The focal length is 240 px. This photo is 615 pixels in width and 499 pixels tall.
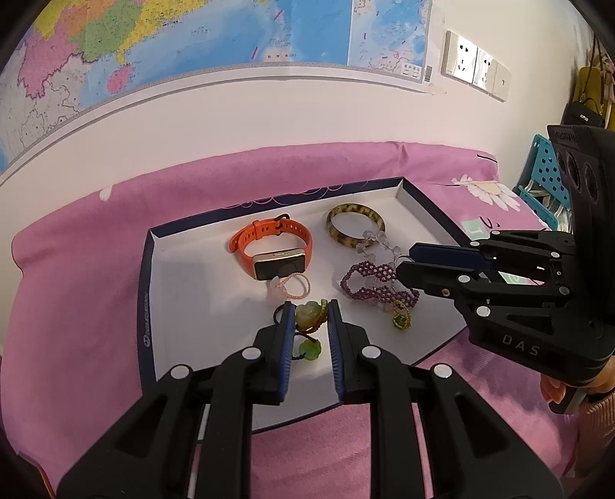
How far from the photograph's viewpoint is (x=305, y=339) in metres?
0.159

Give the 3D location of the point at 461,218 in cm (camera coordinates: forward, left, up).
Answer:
(27.4, -20.8, 4.0)

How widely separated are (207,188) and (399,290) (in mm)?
243

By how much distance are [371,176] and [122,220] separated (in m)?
0.361

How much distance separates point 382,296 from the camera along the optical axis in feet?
0.585

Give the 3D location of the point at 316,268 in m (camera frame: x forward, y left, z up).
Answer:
(0.206, -0.006, -0.018)

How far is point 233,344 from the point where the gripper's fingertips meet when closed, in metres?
0.069

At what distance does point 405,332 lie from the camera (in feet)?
0.548

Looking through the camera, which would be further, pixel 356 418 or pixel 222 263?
pixel 222 263

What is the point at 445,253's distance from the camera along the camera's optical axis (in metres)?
0.139

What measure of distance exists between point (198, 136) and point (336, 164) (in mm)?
187

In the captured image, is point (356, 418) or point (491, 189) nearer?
point (356, 418)

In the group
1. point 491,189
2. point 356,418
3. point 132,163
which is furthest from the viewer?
point 491,189

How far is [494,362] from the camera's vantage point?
14.2 centimetres

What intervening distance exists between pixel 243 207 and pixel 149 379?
171 millimetres

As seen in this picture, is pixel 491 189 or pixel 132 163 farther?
pixel 491 189

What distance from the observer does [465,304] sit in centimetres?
9.9

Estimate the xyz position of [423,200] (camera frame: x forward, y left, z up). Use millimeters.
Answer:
(255, -135, 57)

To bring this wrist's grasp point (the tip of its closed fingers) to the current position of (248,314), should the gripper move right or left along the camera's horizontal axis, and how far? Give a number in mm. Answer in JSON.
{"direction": "left", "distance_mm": 47}

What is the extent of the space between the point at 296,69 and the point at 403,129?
0.201 m

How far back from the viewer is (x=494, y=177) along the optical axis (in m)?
0.440

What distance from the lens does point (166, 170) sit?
24.5cm

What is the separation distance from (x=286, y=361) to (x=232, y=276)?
128 mm

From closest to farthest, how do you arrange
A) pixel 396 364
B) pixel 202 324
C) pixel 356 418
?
pixel 396 364, pixel 356 418, pixel 202 324

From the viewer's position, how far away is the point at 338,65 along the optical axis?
23.0 centimetres

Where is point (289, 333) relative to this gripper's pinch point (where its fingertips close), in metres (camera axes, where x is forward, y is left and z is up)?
(-0.035, 0.008, -0.001)

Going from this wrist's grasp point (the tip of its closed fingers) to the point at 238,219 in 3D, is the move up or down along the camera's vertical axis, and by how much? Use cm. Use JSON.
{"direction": "up", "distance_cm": 6.3}
